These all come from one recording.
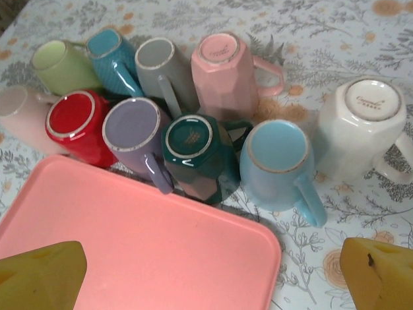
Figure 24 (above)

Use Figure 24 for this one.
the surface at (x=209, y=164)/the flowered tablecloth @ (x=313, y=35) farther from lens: The flowered tablecloth @ (x=313, y=35)
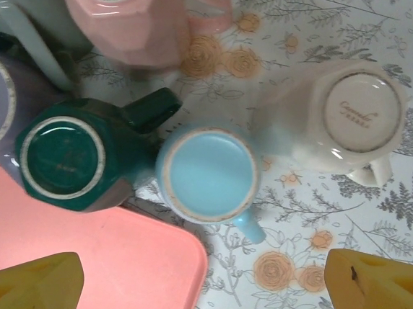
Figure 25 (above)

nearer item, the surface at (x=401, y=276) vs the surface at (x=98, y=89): The surface at (x=401, y=276)
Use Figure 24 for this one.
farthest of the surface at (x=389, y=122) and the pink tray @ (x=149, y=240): The pink tray @ (x=149, y=240)
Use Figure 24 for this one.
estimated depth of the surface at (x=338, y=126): 0.237 m
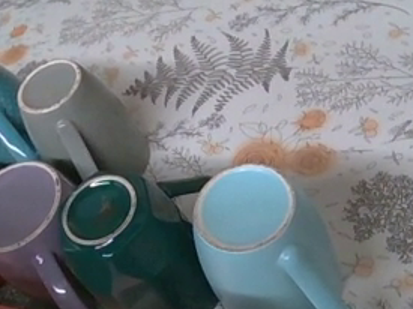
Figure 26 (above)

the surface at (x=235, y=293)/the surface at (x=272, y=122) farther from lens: The surface at (x=272, y=122)
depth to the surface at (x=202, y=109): 0.515 m
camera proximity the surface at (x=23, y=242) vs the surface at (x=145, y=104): The surface at (x=23, y=242)
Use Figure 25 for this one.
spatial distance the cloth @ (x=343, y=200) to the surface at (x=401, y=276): 0.220 m
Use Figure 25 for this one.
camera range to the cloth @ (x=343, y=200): 0.275 m
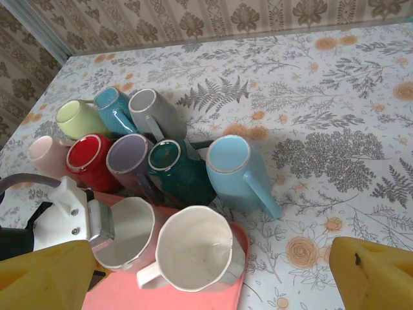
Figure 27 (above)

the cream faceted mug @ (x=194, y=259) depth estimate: 0.315 m
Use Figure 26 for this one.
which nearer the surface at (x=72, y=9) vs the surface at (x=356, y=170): The surface at (x=356, y=170)
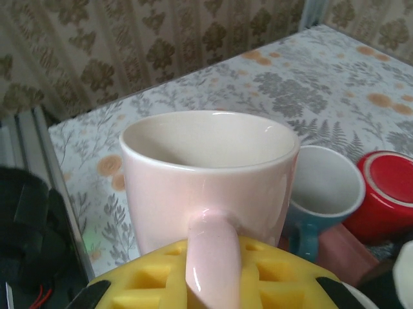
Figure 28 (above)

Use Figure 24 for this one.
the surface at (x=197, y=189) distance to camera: 0.280 m
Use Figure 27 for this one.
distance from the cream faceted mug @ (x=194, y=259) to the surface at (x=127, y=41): 0.682 m
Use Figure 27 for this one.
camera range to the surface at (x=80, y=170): 0.405 m
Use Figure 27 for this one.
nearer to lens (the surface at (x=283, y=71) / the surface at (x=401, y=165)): The surface at (x=401, y=165)
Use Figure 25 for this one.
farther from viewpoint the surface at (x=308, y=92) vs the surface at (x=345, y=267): The surface at (x=308, y=92)
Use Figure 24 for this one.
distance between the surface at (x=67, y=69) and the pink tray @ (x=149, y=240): 0.259 m
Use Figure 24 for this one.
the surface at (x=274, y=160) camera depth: 0.232 m
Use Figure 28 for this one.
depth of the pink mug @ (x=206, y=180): 0.080 m
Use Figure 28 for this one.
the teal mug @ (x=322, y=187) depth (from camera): 0.273 m
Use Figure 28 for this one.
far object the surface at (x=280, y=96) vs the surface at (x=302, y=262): The surface at (x=280, y=96)
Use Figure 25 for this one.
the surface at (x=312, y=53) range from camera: 0.271 m
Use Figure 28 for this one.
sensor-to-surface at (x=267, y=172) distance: 0.085 m
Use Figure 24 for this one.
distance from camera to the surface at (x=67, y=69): 0.358 m
